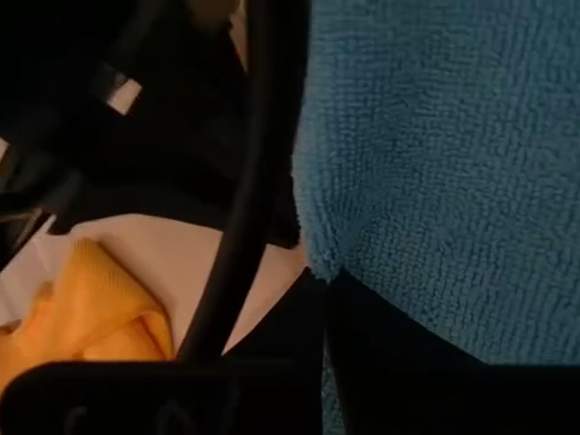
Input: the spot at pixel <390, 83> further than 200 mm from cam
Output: No.
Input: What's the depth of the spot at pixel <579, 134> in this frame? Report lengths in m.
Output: 0.099 m.
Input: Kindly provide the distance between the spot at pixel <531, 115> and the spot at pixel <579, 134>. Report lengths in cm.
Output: 1.2 cm.
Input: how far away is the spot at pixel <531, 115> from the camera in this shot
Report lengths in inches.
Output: 4.1 in.
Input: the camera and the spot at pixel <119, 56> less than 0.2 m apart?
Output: Yes.
